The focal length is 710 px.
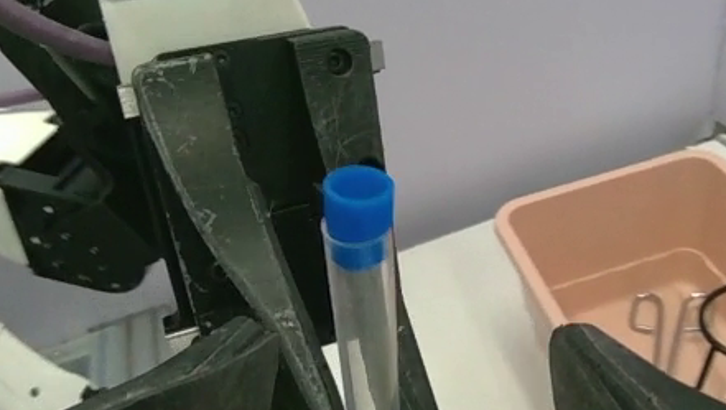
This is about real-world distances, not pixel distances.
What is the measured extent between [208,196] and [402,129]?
2.020ft

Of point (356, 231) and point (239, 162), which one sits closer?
point (356, 231)

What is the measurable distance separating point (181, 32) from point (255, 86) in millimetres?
28

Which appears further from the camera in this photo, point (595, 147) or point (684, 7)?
point (595, 147)

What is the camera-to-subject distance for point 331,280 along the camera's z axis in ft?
0.45

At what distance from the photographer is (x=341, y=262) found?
130 millimetres

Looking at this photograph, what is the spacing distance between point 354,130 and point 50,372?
411 millimetres

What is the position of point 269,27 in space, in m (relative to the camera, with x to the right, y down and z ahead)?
(-0.028, -0.054, 0.222)

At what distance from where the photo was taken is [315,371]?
0.17 m

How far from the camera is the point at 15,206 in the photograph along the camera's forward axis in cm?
32.1

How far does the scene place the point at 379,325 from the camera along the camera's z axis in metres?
0.14

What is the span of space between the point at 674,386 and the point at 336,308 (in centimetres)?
6.6

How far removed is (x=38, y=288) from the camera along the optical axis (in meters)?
0.80

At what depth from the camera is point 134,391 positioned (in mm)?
99

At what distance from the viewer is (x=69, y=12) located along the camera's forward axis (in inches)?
10.10

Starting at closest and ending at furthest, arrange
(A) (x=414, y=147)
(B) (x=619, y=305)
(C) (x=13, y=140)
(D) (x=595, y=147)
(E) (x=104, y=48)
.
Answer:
(E) (x=104, y=48) → (C) (x=13, y=140) → (B) (x=619, y=305) → (A) (x=414, y=147) → (D) (x=595, y=147)

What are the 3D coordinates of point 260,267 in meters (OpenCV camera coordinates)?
(-0.025, 0.016, 0.180)

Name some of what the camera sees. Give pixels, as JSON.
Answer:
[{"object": "pink tub", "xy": [563, 288]}]
